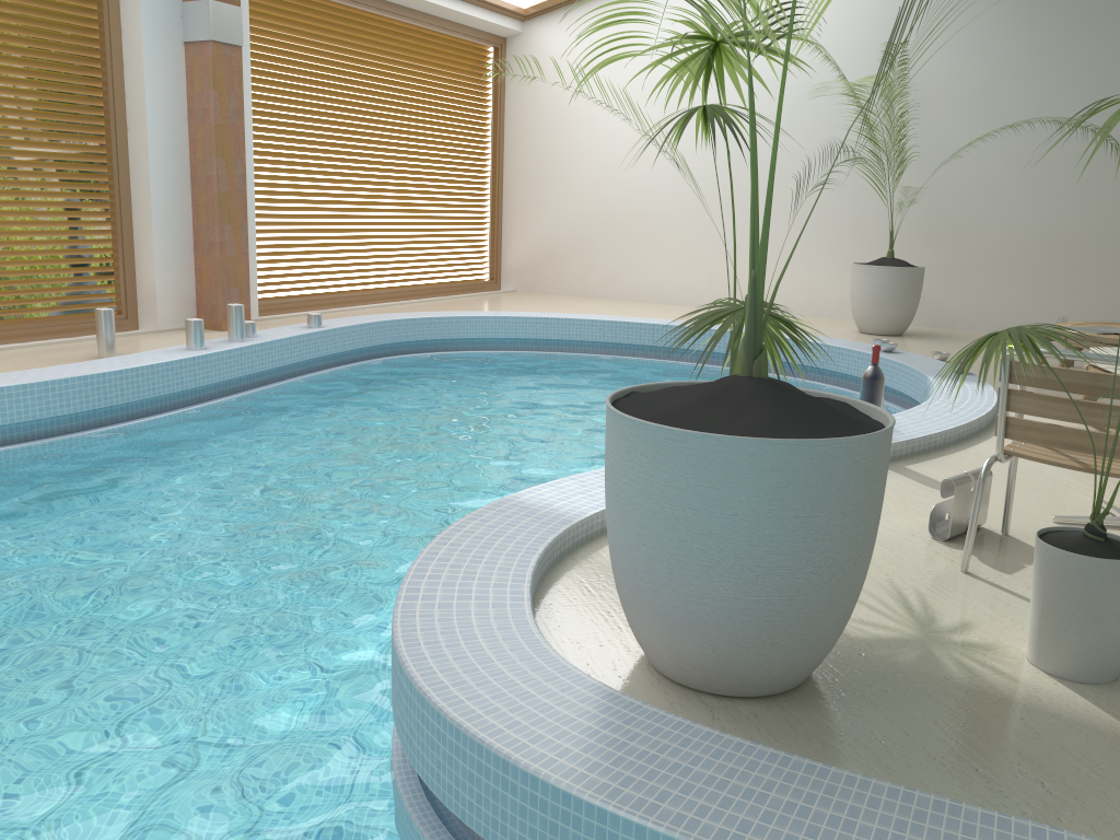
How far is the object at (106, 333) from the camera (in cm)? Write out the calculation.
Edge pixels: (104, 307), (105, 357)
Physical span ≈ 32.8 cm
Apparent span = √((105 - 104)² + (357 - 307)²) = 50 px
Focal length ≈ 970 px
Depth = focal length × physical span / apparent span = 970 × 32.8 / 50 = 636.3 cm
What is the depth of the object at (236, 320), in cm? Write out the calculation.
Edge pixels: (235, 303), (236, 341)
Physical span ≈ 26.5 cm
Apparent span = √((236 - 235)² + (341 - 303)²) = 38 px
Depth = focal length × physical span / apparent span = 970 × 26.5 / 38 = 676.4 cm
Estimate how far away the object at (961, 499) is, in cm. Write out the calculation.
Edge pixels: (991, 471), (934, 538)
Physical span ≈ 31.2 cm
Apparent span = √((991 - 934)² + (538 - 471)²) = 88 px
Depth = focal length × physical span / apparent span = 970 × 31.2 / 88 = 343.9 cm
